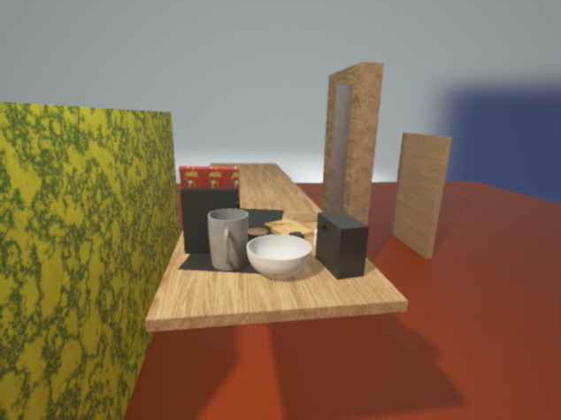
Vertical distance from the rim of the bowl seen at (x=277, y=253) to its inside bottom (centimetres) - 6 centimeters
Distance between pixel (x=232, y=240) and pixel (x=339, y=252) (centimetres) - 24 centimeters
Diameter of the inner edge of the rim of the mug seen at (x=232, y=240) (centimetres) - 9 centimeters
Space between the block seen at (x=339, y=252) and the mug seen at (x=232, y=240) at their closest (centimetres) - 17 centimeters
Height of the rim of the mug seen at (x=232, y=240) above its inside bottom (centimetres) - 12 centimeters
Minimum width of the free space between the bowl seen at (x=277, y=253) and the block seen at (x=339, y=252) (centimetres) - 4 centimeters
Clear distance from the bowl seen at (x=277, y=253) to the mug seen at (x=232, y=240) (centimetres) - 1 centimeter
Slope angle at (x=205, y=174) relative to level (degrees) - 75°
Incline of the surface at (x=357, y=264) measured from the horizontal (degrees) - 90°
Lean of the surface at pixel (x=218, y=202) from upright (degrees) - 0°
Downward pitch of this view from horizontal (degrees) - 16°
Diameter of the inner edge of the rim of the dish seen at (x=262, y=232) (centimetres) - 6 centimeters
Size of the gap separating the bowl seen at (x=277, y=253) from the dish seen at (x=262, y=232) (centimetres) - 15 centimeters
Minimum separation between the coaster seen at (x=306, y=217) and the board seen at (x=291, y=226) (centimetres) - 4 centimeters
